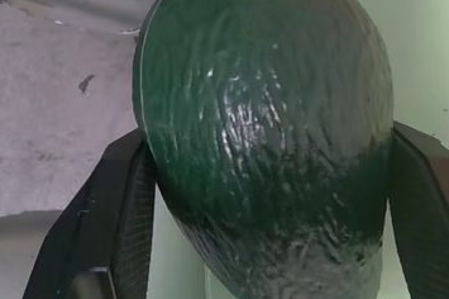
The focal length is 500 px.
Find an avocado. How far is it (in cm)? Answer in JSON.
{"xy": [263, 95], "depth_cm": 9.1}
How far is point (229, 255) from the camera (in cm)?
10.4
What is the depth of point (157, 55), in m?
0.10
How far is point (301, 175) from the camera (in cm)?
9.5
